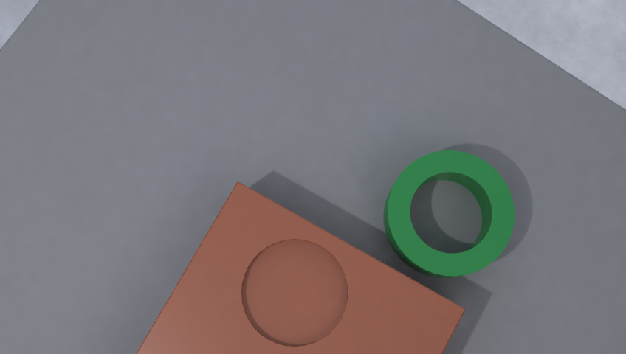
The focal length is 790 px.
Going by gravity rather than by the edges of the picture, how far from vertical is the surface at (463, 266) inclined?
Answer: Approximately 90°
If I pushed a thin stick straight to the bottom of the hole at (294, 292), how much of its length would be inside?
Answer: Approximately 0.3cm
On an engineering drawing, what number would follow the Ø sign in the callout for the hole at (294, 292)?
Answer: Approximately 4.0cm
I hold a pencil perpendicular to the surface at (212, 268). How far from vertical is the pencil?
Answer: Approximately 0°
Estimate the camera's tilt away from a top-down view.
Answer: Approximately 10°
